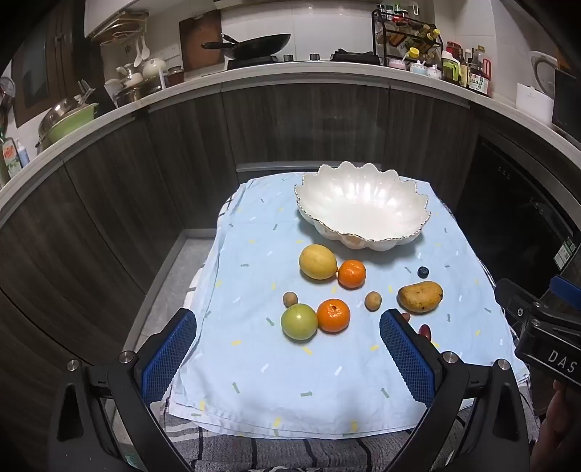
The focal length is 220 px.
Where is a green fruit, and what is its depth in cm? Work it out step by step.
Pixel: (299, 321)
Opposite edges: (287, 309), (312, 335)
Span in pixels = √((312 - 287)² + (335 - 309)²) = 36 px
Actual span ≈ 4.7 cm
Depth = focal length · actual span / span in pixels = 220 · 4.7 / 36 = 28.7 cm
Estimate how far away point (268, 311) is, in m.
0.33
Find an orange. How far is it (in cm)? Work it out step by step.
Pixel: (333, 315)
Opposite edges: (333, 298), (333, 332)
Span in pixels = 332 - 298 = 34 px
Actual span ≈ 4.6 cm
Depth = focal length · actual span / span in pixels = 220 · 4.6 / 34 = 29.8 cm
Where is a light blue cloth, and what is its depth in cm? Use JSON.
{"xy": [243, 379], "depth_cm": 25.2}
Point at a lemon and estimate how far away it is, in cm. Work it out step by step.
Pixel: (317, 261)
Opposite edges: (304, 248), (331, 276)
Span in pixels = √((331 - 304)² + (276 - 248)²) = 39 px
Actual span ≈ 6.1 cm
Depth = focal length · actual span / span in pixels = 220 · 6.1 / 39 = 34.4 cm
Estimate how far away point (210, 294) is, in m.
0.35
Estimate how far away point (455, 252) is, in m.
0.37
